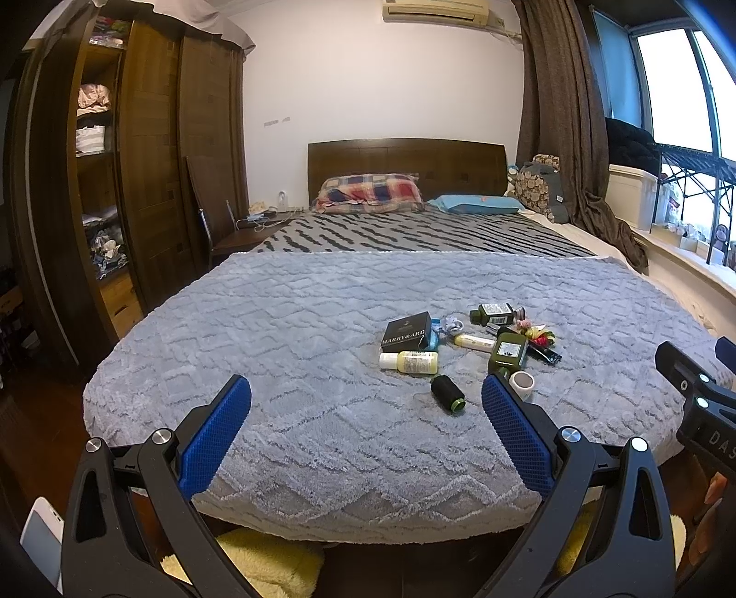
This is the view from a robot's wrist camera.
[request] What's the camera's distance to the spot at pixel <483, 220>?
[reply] 1.45 m
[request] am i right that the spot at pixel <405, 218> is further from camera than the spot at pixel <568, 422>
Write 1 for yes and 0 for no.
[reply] 1
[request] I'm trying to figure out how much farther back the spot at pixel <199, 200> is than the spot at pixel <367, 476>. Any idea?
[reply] 1.10 m
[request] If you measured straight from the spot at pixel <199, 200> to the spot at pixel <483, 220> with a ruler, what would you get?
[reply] 1.62 m
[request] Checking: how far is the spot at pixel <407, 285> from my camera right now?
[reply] 0.66 m
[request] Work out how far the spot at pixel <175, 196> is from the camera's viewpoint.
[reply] 1.26 m
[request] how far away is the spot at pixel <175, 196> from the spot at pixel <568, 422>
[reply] 1.83 m
